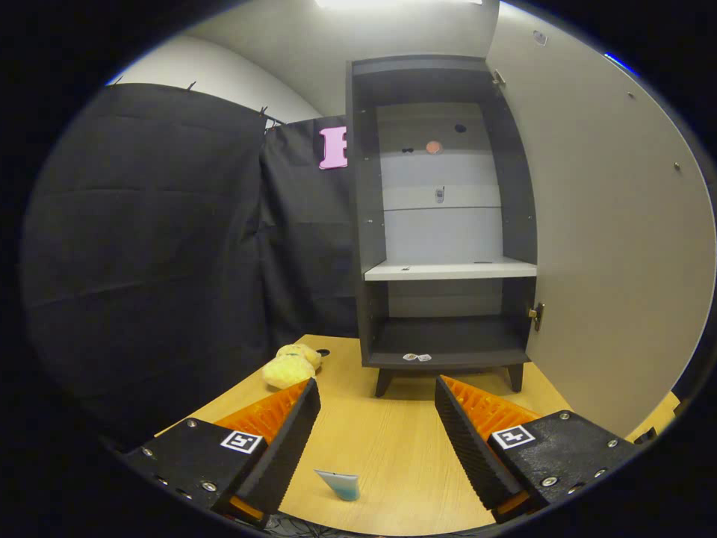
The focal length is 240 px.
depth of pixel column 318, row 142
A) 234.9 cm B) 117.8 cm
B
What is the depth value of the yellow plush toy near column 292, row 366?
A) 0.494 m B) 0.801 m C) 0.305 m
A
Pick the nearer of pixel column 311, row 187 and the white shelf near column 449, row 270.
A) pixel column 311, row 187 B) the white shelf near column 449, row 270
B
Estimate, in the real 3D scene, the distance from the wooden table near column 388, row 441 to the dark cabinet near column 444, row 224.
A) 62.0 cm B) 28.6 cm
A
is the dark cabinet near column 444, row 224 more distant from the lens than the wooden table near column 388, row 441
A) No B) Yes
B
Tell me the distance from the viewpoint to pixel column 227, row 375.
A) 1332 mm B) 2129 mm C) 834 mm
C
